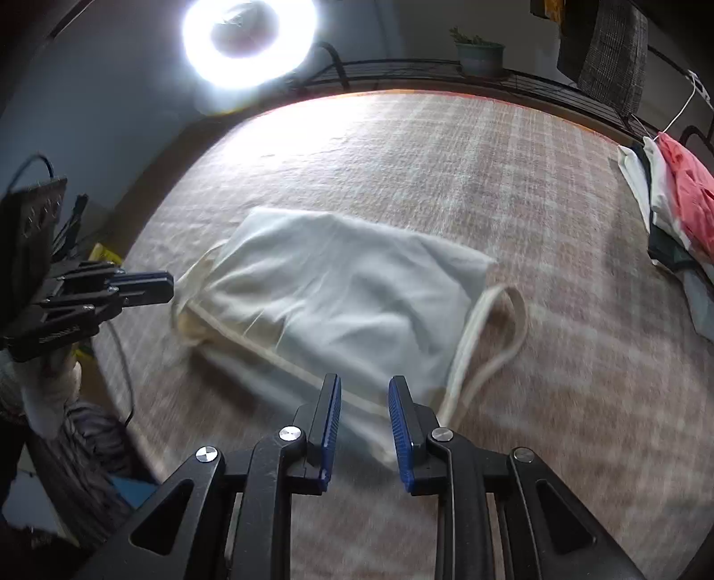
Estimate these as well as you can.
the spot at pixel [497, 402] z distance from camera	5.4 inches
the spot at pixel [225, 208] z distance from camera	11.9 inches
the spot at pixel [535, 147] z distance from camera	8.7 inches
the spot at pixel [340, 312] z distance from camera	6.5 inches
the spot at pixel [156, 433] z distance from camera	7.3 inches
the spot at pixel [352, 130] z distance from camera	11.8 inches
the spot at pixel [388, 502] distance from lens	5.0 inches
d(the spot at pixel [340, 312], the spot at pixel [156, 433])	8.5 inches
